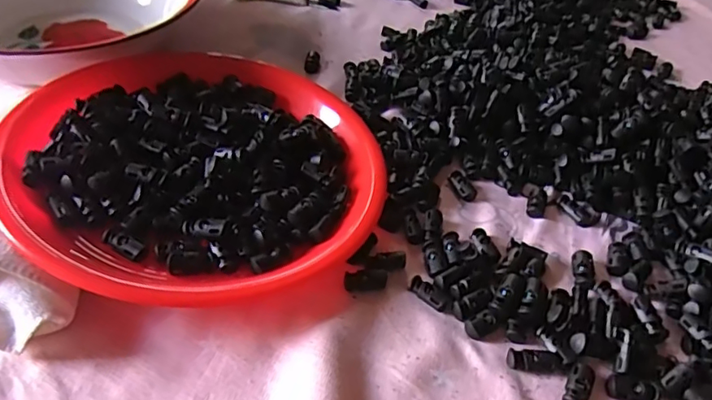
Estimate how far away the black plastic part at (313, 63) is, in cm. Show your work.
Endpoints: (312, 50), (312, 74)
Physical size ≈ 2.4 cm
Size in pixels = 74 − 50 = 24 px
Focal length ≈ 540 px
Depth = focal length × physical size ÷ size in pixels = 540 × 2.4 ÷ 24 = 54.0 cm
